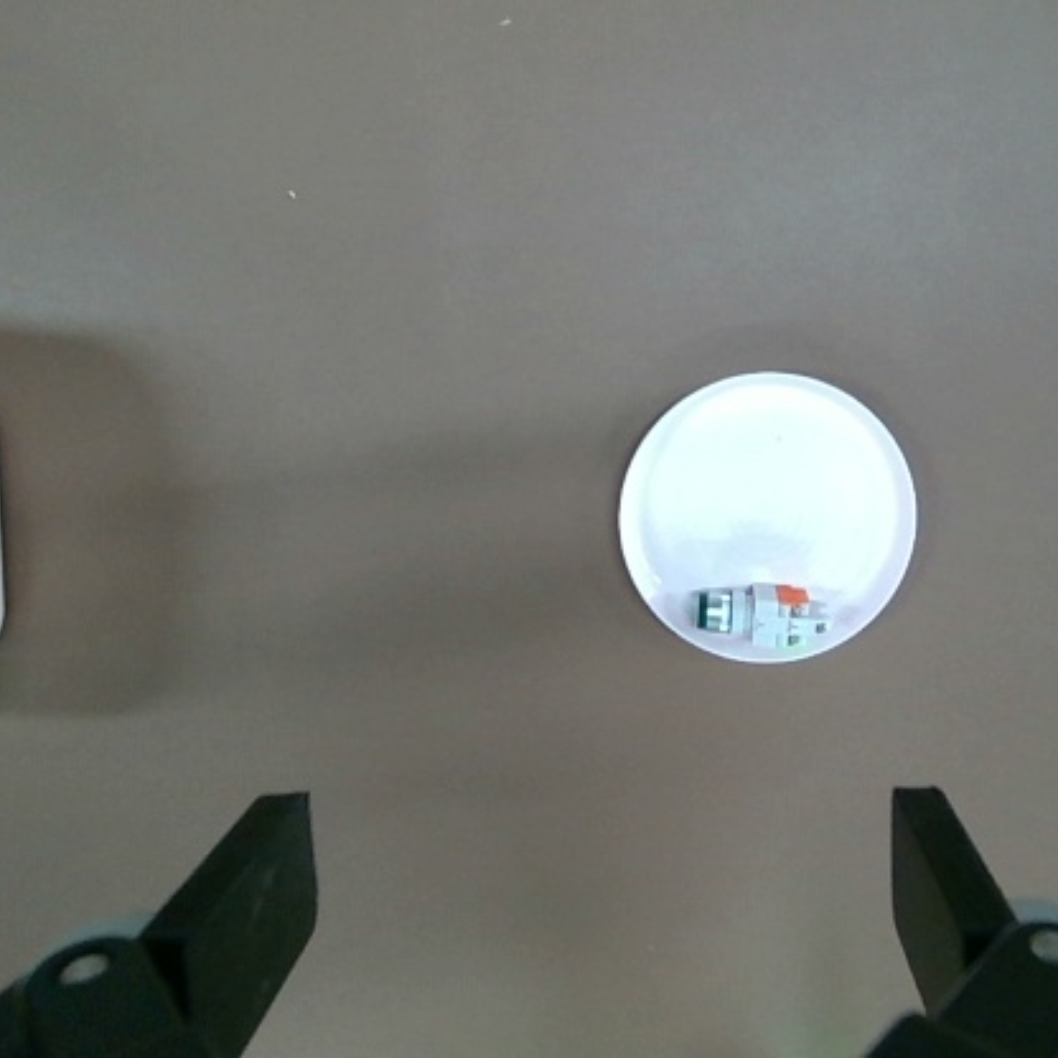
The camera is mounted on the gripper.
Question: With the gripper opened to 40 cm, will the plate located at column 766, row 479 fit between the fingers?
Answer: yes

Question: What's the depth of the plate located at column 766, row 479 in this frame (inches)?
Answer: 24.6 in

